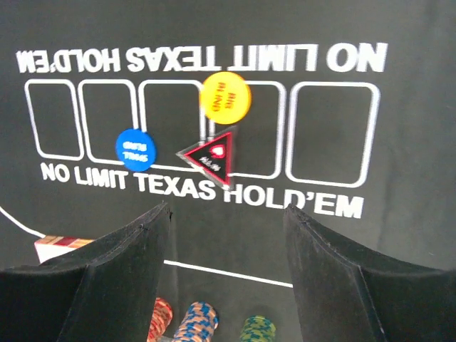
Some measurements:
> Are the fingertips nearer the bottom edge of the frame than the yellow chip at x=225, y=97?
yes
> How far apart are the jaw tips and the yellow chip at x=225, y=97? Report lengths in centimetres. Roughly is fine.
15 cm
